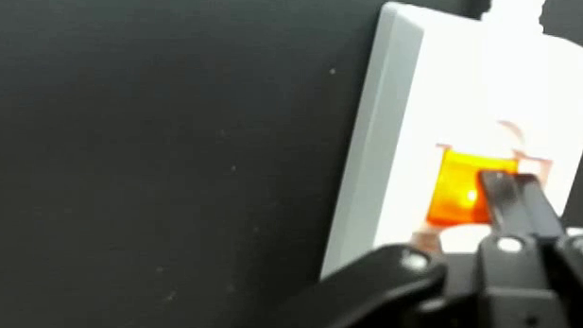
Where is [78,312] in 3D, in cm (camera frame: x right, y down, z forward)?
(-5.8, 4.1, 20.2)

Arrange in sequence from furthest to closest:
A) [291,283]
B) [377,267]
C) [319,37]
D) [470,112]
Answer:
[291,283], [319,37], [470,112], [377,267]

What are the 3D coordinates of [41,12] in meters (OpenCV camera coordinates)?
(-0.059, -0.036, 0.173)

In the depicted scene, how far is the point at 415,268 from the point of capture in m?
0.117

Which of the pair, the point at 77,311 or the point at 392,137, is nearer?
the point at 392,137

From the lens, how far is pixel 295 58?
7.31 inches

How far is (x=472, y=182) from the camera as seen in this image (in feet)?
0.537

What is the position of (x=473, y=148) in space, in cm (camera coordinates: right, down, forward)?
(4.3, -0.4, 16.1)

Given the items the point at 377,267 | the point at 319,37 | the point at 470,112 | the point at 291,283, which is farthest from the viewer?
the point at 291,283

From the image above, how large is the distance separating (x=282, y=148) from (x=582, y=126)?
0.263 ft

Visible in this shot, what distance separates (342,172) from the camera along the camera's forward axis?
20.0 cm

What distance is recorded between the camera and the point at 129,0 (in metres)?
0.175

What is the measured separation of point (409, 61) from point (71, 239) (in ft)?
0.336

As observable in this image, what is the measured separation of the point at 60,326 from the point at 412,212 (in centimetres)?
10.4

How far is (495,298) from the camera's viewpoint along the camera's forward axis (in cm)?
10.1

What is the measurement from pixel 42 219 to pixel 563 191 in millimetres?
134

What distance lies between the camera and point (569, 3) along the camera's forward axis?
0.192 metres

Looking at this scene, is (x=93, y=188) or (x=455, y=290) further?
(x=93, y=188)

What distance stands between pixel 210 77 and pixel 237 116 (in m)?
0.013

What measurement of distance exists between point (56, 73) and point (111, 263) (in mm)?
54

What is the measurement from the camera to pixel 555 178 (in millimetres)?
165

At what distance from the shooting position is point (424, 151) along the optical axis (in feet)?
0.525
